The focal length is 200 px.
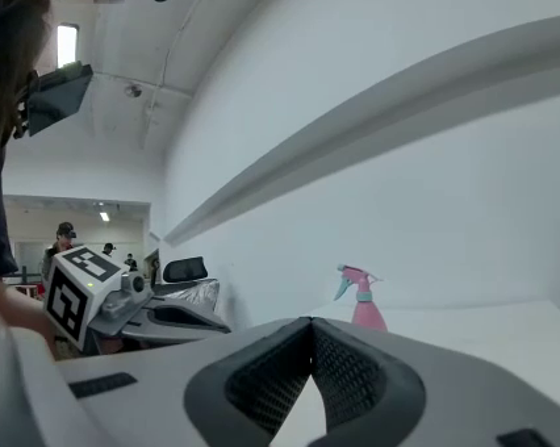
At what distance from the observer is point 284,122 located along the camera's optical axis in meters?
0.771

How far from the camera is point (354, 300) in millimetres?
699

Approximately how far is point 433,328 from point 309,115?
30.74 inches

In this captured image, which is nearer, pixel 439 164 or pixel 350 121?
pixel 439 164

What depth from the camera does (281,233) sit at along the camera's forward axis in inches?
40.28

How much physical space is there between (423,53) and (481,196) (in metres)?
0.430

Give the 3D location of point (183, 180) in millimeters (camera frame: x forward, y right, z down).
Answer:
(2056, -1043, -447)

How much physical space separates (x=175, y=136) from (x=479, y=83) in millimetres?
3365

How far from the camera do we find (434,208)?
0.483 m

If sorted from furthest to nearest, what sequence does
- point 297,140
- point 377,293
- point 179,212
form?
point 179,212, point 297,140, point 377,293

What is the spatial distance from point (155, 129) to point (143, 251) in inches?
176.21

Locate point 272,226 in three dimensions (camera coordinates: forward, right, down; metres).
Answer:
(1.082, -0.040, 0.018)

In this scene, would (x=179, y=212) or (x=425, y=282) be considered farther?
(x=179, y=212)

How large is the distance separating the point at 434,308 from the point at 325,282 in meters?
0.436

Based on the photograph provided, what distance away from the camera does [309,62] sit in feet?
2.199

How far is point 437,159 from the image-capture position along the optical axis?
0.468 meters

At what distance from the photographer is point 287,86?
2.538 ft

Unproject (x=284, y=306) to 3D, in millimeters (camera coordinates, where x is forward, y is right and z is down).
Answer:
(1022, 16, 445)

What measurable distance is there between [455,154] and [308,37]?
794 millimetres

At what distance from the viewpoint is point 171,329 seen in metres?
0.169

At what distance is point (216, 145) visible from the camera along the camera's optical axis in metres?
1.351

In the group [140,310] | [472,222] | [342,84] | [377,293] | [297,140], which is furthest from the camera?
[297,140]

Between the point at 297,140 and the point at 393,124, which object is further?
the point at 297,140
